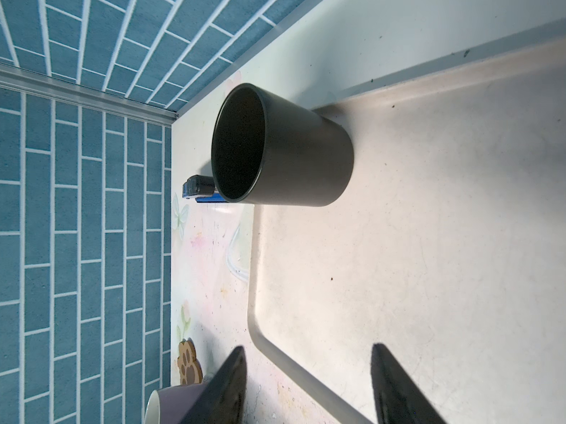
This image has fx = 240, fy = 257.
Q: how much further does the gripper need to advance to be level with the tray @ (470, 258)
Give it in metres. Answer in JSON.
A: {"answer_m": 0.067}
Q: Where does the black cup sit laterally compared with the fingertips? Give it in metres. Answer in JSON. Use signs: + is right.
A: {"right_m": -0.014}
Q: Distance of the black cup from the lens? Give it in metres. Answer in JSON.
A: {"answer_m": 0.163}
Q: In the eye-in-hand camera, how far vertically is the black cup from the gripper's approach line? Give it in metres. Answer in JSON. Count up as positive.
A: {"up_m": 0.051}
